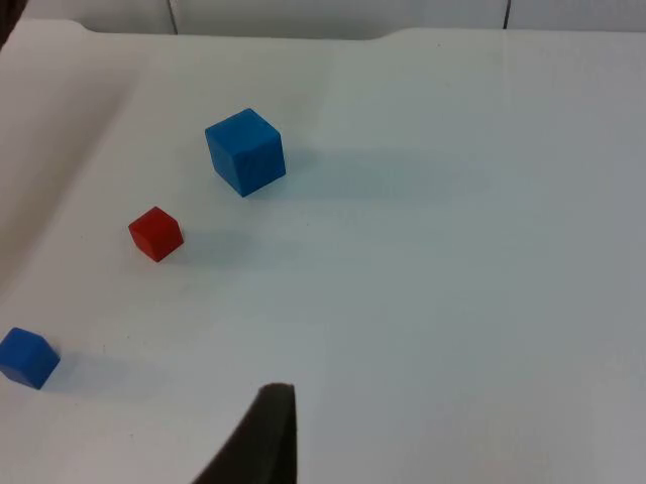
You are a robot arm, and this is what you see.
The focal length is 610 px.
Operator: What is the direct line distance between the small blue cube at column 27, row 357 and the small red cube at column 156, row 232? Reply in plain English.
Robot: 0.133 m or so.
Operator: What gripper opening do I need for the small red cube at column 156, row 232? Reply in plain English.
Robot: About 0.038 m, judging by the image.
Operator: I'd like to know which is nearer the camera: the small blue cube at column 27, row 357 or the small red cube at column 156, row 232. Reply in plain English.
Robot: The small blue cube.
